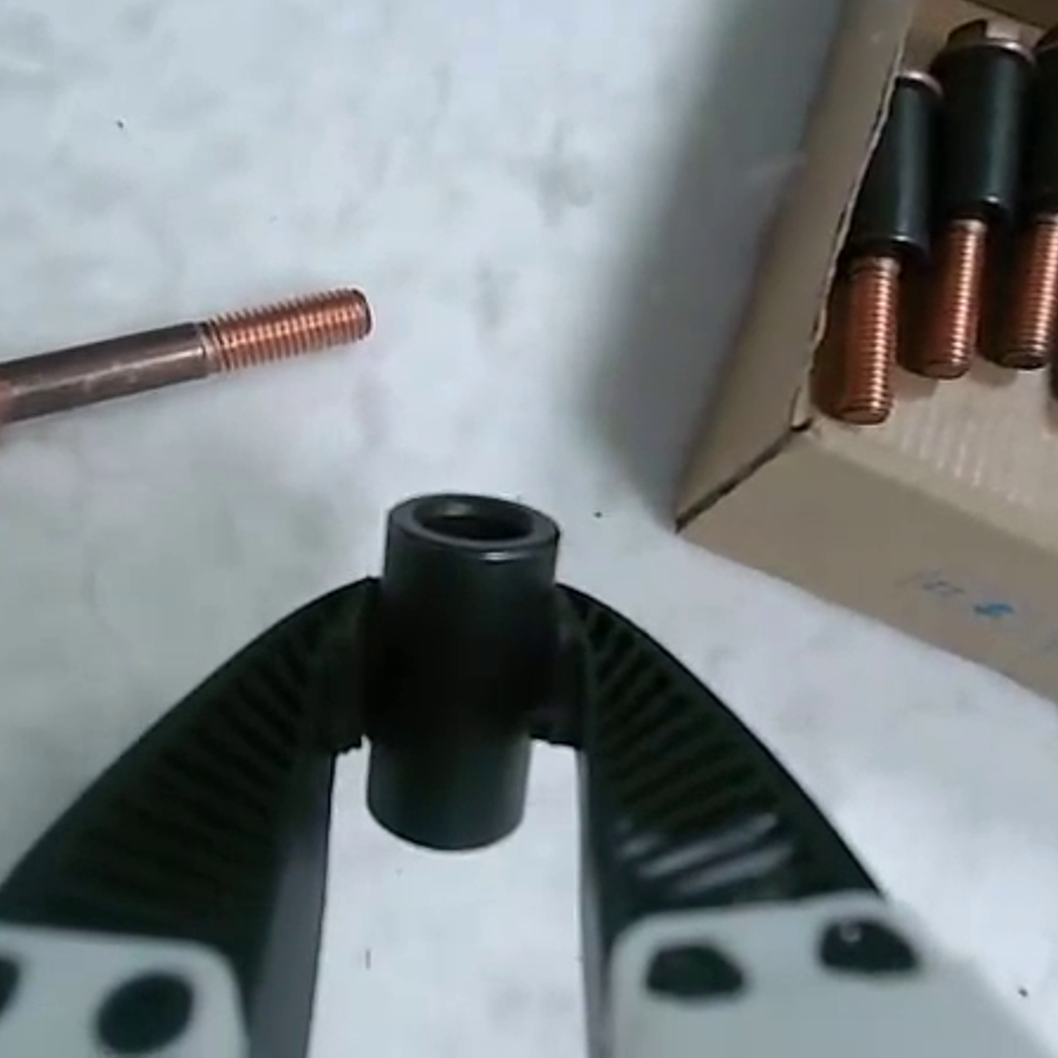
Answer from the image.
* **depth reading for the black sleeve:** 0.120 meters
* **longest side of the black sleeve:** 0.042 meters
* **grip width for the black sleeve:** 0.025 meters
